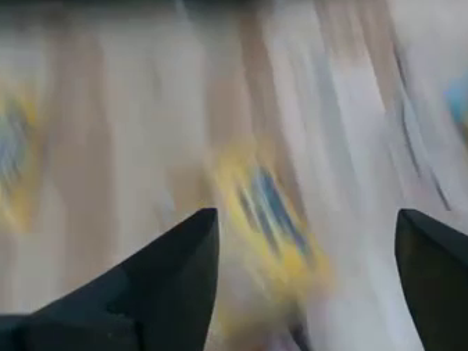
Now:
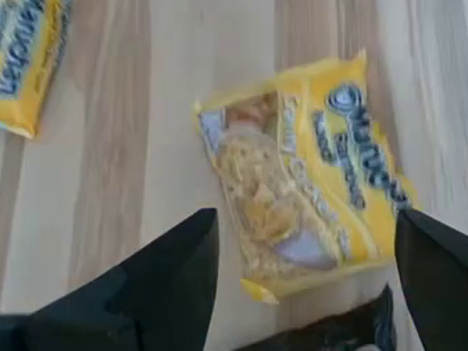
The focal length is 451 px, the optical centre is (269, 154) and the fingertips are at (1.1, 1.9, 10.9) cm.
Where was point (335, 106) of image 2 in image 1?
[257, 187]
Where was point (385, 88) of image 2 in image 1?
[291, 172]
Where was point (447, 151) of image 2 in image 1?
[338, 213]
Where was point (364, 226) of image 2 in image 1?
[283, 271]
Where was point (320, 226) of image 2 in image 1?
[252, 273]
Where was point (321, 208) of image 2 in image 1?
[252, 260]
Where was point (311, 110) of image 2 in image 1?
[239, 191]
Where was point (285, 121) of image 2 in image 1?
[222, 201]
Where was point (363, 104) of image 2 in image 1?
[275, 185]
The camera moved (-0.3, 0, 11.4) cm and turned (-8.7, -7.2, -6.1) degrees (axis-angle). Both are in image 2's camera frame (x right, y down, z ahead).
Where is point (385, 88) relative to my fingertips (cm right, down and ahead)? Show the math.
In image 1: (291, 172)
Lens distortion: small
Corrected for the turn = (291, 172) rotated by (8.7, 7.2, 6.1) degrees = (350, 108)
Parallax in x = 350 - 385 = -35 px
Pixels from centre = 350 - 269 = 81 px
Depth = (focal length · move right - pixels from centre · move ahead) / parallax = (451 · (-0.3) - 81 · 11.4) / (-35) = (-135.3 - 923.4) / (-35) = -1058.7 / (-35) = 30.2 cm
Right of the camera = (x - centre x) · depth / focal length = (385 - 269) · 30.2 / 451 = 7.8 cm
Down from the camera = (y - centre y) · depth / focal length = (88 - 154) · 30.2 / 451 = -4.4 cm
From the fingertips = (right, down, depth) - fingertips = (7.8, -4.4, 30.2) - (1.1, 1.9, 10.9) = (6.7, -6.3, 19.3) cm
Between the fingers? no
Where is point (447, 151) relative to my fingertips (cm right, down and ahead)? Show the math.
In image 1: (338, 213)
Lens distortion: small
Corrected for the turn = (338, 213) rotated by (8.7, 7.2, 6.1) degrees = (393, 155)
Parallax in x = 393 - 447 = -54 px
Pixels from centre = 393 - 269 = 124 px
Depth = (focal length · move right - pixels from centre · move ahead) / parallax = (451 · (-0.3) - 124 · 11.4) / (-54) = (-135.3 - 1413.6) / (-54) = -1548.9 / (-54) = 28.7 cm
Right of the camera = (x - centre x) · depth / focal length = (447 - 269) · 28.7 / 451 = 11.3 cm
Down from the camera = (y - centre y) · depth / focal length = (151 - 154) · 28.7 / 451 = -0.2 cm
From the fingertips = (right, down, depth) - fingertips = (11.3, -0.2, 28.7) - (1.1, 1.9, 10.9) = (10.2, -2.1, 17.8) cm
Between the fingers? no
